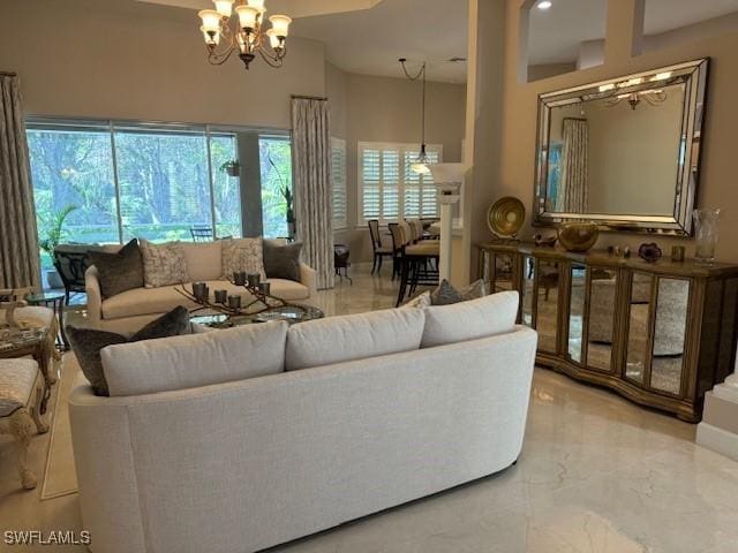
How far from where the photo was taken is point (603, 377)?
144 inches

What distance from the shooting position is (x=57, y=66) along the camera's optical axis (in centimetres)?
568

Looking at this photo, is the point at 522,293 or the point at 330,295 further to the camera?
the point at 330,295

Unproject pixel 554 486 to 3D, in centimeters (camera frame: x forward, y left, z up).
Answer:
(249, -90, -103)

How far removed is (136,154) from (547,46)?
5859mm

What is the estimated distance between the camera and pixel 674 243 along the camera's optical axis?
360 cm

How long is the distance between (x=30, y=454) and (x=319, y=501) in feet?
6.02

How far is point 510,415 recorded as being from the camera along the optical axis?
8.27ft

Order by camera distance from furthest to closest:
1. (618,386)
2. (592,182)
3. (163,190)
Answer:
(163,190), (592,182), (618,386)

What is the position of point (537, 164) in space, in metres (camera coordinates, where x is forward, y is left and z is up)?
(4.62, -1.53, 1.02)

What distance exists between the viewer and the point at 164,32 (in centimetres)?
612

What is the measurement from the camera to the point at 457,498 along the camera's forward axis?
2406 millimetres

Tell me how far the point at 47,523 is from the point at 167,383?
1.04 metres

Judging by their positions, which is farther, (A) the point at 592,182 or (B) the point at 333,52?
(B) the point at 333,52

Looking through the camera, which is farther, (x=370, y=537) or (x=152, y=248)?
(x=152, y=248)

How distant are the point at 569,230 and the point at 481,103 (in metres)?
1.63

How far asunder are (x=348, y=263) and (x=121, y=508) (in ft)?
23.9

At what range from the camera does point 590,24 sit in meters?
6.39

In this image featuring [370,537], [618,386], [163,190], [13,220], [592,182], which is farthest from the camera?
[163,190]

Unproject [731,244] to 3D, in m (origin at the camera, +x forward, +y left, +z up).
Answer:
(3.23, -2.29, 0.20)

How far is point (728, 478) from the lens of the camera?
2574 mm

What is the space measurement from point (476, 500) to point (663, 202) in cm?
255

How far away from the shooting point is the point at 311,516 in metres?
2.08
